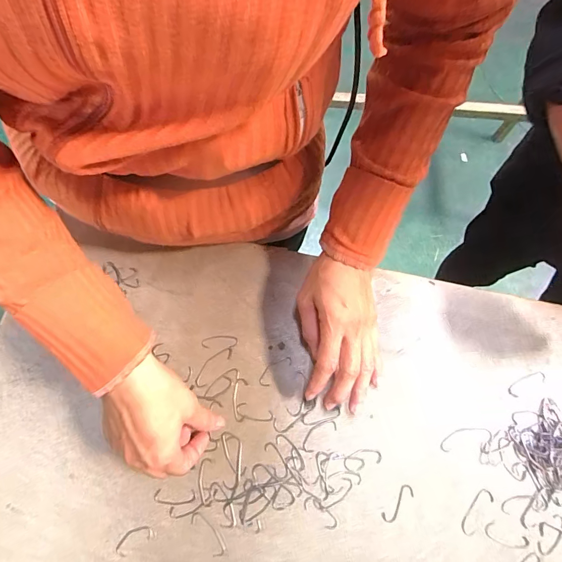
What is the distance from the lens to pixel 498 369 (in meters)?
0.383

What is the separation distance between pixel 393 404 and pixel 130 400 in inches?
9.65

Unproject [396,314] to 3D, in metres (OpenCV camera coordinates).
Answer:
(0.124, 0.036, 0.400)

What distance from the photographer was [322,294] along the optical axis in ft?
1.110

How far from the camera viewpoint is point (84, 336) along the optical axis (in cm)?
25.8

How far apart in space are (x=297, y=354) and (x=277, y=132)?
0.217m

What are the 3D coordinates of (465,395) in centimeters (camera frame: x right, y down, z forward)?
(18.5, 11.5, 37.4)

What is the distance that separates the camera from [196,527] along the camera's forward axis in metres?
0.334

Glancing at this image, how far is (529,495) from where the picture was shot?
34.7 centimetres

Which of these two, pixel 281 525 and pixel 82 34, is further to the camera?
pixel 281 525

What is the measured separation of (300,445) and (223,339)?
0.128m

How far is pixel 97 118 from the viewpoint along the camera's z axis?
0.750 ft

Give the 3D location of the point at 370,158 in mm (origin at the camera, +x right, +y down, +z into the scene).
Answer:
(78, -107, 325)

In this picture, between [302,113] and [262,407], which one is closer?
[302,113]

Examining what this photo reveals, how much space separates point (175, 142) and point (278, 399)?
0.842ft

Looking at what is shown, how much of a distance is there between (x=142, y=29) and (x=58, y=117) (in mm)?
115

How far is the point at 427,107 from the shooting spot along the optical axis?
11.61 inches

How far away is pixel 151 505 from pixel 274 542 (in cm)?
11.6

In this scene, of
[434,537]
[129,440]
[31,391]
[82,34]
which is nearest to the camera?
[82,34]

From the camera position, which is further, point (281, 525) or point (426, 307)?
point (426, 307)

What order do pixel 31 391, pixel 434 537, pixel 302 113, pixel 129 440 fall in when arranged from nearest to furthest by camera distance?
pixel 302 113
pixel 129 440
pixel 434 537
pixel 31 391

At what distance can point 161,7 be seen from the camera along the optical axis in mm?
142

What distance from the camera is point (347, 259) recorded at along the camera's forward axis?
0.343 metres
